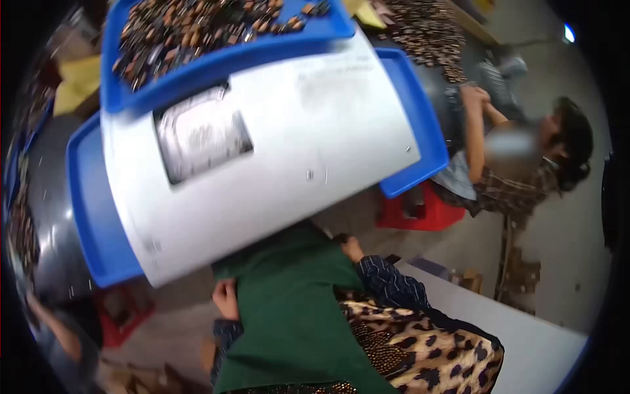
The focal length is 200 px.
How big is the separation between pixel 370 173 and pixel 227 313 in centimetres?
39.1

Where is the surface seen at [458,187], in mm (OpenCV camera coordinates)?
(545, -59, 598)

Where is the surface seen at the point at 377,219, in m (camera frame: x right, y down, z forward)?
(0.414, 0.105, 1.209)

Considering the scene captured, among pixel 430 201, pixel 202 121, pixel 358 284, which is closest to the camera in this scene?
pixel 202 121

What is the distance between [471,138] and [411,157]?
393 millimetres

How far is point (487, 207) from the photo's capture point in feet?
1.729

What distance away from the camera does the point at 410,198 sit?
1.585m

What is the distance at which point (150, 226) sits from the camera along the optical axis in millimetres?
159

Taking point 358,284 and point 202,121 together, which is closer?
point 202,121

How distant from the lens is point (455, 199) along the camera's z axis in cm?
63.5

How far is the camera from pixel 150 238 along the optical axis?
158 mm

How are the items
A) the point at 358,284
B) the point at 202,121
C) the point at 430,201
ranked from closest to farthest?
the point at 202,121
the point at 358,284
the point at 430,201

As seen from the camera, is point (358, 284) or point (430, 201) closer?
point (358, 284)

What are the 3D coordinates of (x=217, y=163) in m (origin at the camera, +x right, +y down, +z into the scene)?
(-0.095, -0.040, 0.185)

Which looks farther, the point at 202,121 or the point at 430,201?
the point at 430,201

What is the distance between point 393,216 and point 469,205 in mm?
431

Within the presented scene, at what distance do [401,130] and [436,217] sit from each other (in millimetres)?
746

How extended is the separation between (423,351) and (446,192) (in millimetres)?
721

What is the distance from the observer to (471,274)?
4.407 ft

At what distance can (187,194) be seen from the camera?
174 millimetres

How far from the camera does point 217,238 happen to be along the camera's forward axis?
7.15 inches

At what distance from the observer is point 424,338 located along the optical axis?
12.5 centimetres

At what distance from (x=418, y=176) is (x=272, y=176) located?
1.120 feet
